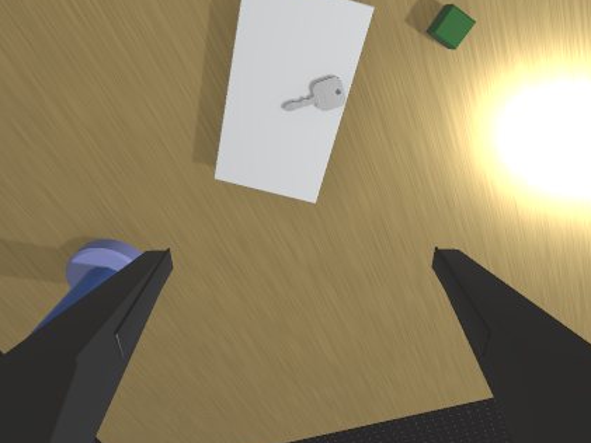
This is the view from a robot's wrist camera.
Based on this photo, what's the distance between the box at x=281, y=73 and the key at x=322, y=96? Use mm. -> 36 mm
Say the depth of the key at x=322, y=96. Use mm. -> 279 mm
Report the depth value at the box at x=281, y=73. Use mm. -> 276 mm
Please verify whether the lens is less than 100 mm from the cube at x=451, y=27. -> No
distance the cube at x=451, y=27 and the surface at x=378, y=86
Use mm. -> 67 mm
What's farther from the viewpoint: the surface at x=3, y=223 or the surface at x=378, y=86? -> The surface at x=3, y=223
How far from the camera would you say the surface at x=323, y=309 is? Use mm. -> 424 mm
the depth at the surface at x=75, y=7? Use mm. -> 285 mm
